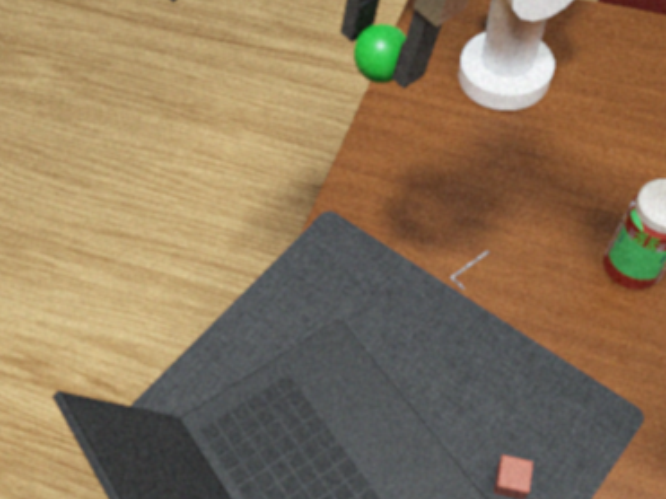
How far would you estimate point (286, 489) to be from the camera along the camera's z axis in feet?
2.47

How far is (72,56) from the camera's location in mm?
2193

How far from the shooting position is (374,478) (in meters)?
0.76

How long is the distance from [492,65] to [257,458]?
588 millimetres

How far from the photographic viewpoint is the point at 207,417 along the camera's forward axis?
0.80m

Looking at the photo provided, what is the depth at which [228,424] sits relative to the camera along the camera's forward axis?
31.20 inches

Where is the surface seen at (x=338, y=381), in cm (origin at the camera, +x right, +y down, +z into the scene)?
(0.6, 14.2, 81.9)

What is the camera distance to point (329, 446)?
77.8cm

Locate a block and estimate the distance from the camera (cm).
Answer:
[512, 478], 74.1 cm

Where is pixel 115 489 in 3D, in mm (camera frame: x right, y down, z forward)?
(-170, 188, 585)

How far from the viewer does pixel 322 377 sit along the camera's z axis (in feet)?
2.70

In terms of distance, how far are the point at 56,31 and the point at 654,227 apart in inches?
76.08

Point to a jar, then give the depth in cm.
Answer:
(652, 234), 80.3 cm

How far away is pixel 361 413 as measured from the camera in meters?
0.80
